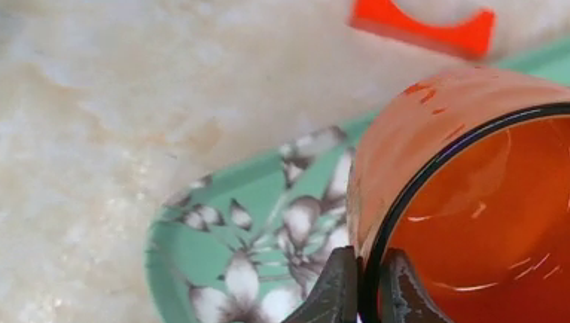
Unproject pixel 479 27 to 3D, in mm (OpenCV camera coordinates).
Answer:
(105, -72, 336)

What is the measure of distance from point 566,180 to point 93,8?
0.854 feet

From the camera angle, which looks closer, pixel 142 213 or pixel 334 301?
pixel 334 301

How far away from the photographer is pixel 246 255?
347mm

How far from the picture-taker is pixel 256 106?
13.95 inches

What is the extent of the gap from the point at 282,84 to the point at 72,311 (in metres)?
0.159

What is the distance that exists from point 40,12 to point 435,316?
0.306 metres

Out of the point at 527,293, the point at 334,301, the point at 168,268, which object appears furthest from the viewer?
the point at 168,268

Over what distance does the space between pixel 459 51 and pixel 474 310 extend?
18.9 centimetres

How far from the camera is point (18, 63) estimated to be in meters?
0.348

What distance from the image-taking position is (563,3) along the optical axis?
365 mm

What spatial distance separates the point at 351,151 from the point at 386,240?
0.738 ft

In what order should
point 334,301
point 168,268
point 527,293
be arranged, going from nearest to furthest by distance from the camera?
1. point 334,301
2. point 527,293
3. point 168,268

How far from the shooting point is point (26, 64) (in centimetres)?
34.9

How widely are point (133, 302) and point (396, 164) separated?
240mm

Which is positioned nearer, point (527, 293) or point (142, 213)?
point (527, 293)

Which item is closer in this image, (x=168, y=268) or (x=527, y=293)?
(x=527, y=293)

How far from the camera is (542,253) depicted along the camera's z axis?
0.192 metres

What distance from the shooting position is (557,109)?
121 mm

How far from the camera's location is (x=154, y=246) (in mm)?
345

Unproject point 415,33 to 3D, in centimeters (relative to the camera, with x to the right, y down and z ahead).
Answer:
(7.0, -6.8, 33.7)

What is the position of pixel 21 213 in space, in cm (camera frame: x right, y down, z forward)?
(-12.9, 2.6, 34.7)

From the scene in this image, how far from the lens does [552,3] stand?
365 mm
